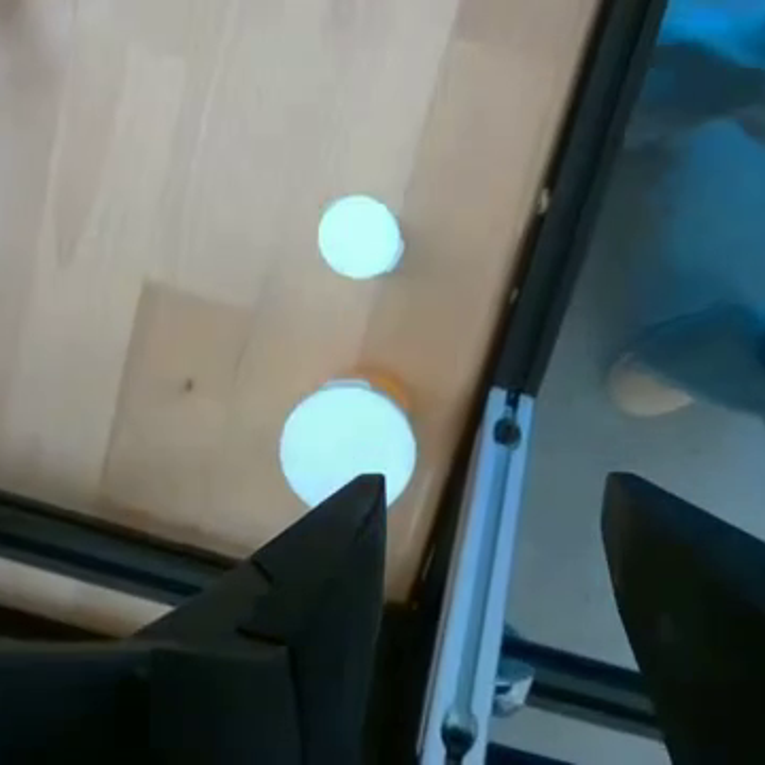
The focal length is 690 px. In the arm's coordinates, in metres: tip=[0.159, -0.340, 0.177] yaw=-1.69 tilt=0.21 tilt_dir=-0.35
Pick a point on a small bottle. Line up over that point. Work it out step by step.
Small bottle: pixel (360, 236)
Going straight down, the gripper lands at: (431, 372)
Error right in the picture ≈ -0.025 m
Error up in the picture ≈ 0.051 m
Picture right, in the arm's axes = (cos(yaw), sin(yaw)) = (cos(-1.69), sin(-1.69)) = (-0.119, -0.993)
Picture up, in the arm's axes = (-sin(yaw), cos(yaw)) = (0.993, -0.119)
Move = error right · picture right + error up · picture up = -0.025 · (-0.119, -0.993) + 0.051 · (0.993, -0.119) = (0.054, 0.019) m
Target = tip + move = (0.159, -0.340) + (0.054, 0.019) = (0.213, -0.321) m
Length of the move = √(0.054² + 0.019²) = 0.057 m
Lined up before the move (within 0.02 m)? 0.057 ≥ 0.02, so no
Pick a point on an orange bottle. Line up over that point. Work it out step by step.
Orange bottle: pixel (351, 443)
Going straight down, the gripper lands at: (431, 372)
Error right in the picture ≈ -0.029 m
Error up in the picture ≈ -0.016 m
Picture right, in the arm's axes = (cos(yaw), sin(yaw)) = (cos(-1.69), sin(-1.69)) = (-0.119, -0.993)
Picture up, in the arm's axes = (-sin(yaw), cos(yaw)) = (0.993, -0.119)
Move = error right · picture right + error up · picture up = -0.029 · (-0.119, -0.993) + (-0.016) · (0.993, -0.119) = (-0.012, 0.031) m
Target = tip + move = (0.159, -0.340) + (-0.012, 0.031) = (0.147, -0.309) m
Length of the move = √((-0.012)² + 0.031²) = 0.033 m
Lined up before the move (within 0.02 m)? 0.033 ≥ 0.02, so no
